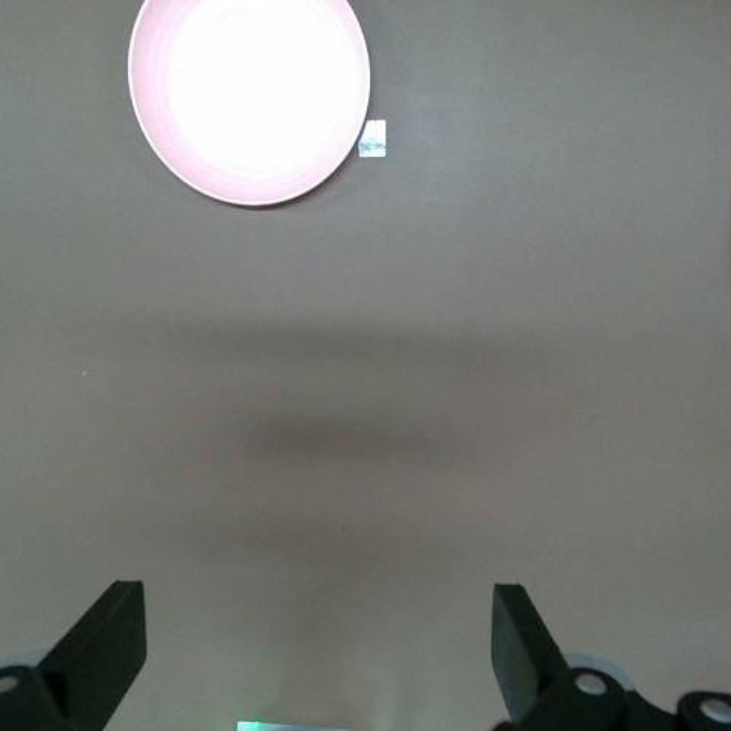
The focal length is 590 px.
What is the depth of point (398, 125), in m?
0.507
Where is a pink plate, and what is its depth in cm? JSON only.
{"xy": [250, 90], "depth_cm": 49.5}
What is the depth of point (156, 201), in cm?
52.6
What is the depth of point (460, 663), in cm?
64.3
